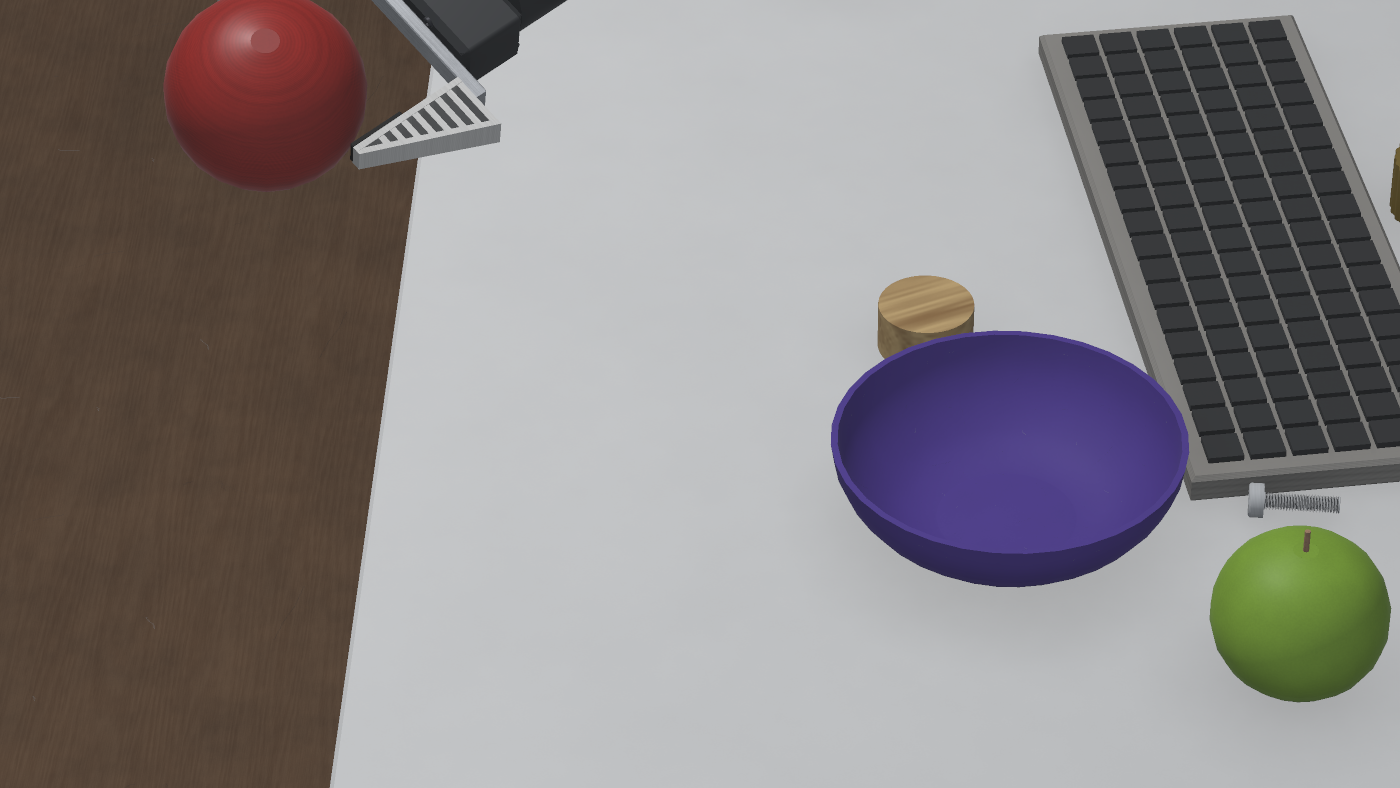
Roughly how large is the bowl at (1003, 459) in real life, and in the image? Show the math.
True size ≈ 15.3 cm
Endpoints: (833, 459), (1187, 459)
Size in the image = 1187 - 833 = 354 px
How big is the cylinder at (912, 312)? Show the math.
True size ≈ 4.6 cm
Endpoints: (878, 323), (971, 295)
Size in the image = √((971 - 878)² + (323 - 295)²) = 97 px
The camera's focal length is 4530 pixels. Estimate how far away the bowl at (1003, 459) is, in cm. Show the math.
Distance = focal length × true size / size in the image = 4530 × 15.3 / 354 = 195.8 cm
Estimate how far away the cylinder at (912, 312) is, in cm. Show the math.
Distance = focal length × true size / size in the image = 4530 × 4.6 / 97 = 214.8 cm
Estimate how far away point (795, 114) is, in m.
2.237
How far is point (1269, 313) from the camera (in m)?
2.076
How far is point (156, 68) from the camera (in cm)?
348.4
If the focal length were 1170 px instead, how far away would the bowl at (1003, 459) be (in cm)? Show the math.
Distance = focal length × true size / size in the image = 1170 × 15.3 / 354 = 50.6 cm
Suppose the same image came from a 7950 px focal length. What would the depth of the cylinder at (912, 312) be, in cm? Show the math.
Distance = focal length × true size / size in the image = 7950 × 4.6 / 97 = 377.0 cm
